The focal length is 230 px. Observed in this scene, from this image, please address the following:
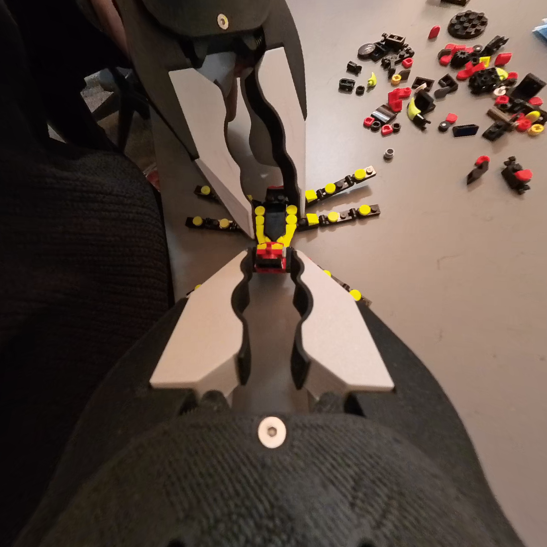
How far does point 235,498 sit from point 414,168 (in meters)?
0.229

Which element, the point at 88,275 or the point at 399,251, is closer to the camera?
the point at 88,275

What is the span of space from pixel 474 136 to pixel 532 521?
253 millimetres

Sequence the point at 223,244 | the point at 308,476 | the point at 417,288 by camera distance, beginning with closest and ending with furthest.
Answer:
the point at 308,476, the point at 417,288, the point at 223,244

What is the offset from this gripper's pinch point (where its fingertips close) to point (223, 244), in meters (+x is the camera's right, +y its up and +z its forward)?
(-0.042, 0.010, 0.041)

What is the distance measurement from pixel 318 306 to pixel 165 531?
0.070m

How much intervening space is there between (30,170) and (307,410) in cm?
22.5

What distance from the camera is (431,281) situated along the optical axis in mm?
161

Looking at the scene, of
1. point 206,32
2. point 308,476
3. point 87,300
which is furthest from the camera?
point 87,300

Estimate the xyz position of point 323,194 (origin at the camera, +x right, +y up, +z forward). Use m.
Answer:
(0.040, 0.064, 0.185)

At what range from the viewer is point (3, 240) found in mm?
119

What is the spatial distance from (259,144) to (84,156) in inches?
5.56

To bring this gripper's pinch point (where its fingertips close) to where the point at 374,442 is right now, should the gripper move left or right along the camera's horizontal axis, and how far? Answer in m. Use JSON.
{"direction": "right", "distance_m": 0.021}

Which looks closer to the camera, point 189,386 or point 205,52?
point 189,386

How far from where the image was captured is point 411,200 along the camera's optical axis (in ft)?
0.593

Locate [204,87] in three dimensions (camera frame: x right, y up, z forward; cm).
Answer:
(-3.7, 10.1, 12.4)

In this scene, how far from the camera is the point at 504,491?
4.92 inches

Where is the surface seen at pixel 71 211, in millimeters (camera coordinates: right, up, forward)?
(-125, 38, 141)

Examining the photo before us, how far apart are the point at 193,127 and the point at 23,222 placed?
10.7cm

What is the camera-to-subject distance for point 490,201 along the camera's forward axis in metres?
0.171

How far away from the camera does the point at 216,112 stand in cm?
13.0

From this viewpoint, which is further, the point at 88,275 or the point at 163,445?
the point at 88,275

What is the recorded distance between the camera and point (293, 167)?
0.158m

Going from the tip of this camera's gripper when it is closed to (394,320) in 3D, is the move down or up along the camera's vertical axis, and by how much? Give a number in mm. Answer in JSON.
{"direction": "down", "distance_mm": 47}

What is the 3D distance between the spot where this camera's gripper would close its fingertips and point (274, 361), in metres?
0.077

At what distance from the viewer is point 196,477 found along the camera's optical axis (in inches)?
1.71

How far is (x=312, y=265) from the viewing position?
0.116 m
